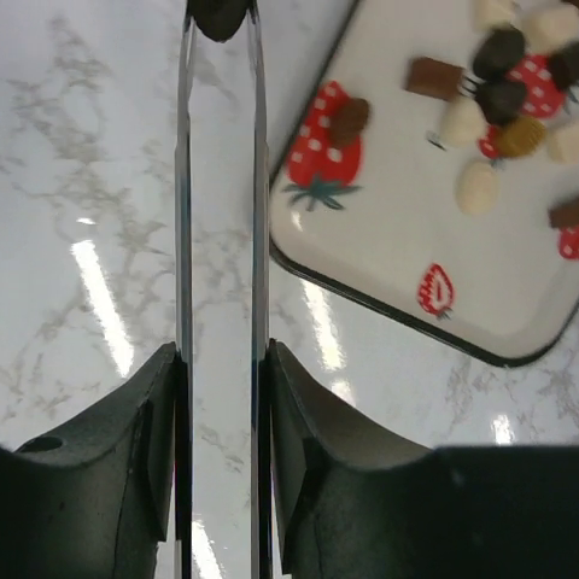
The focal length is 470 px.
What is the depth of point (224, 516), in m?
0.391
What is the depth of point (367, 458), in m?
0.062
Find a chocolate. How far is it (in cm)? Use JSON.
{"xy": [436, 79], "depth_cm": 31.3}
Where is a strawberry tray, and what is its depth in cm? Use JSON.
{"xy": [369, 222], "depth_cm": 34.4}
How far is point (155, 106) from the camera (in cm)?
31.3
